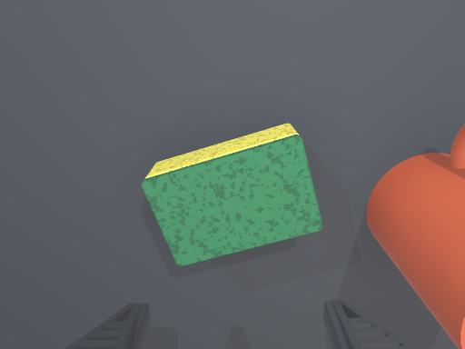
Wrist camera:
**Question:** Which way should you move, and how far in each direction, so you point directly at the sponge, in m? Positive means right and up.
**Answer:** [0.000, 0.006]

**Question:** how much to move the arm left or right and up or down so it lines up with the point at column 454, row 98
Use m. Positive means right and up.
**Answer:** [0.128, 0.051]

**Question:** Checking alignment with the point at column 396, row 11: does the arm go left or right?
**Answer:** right

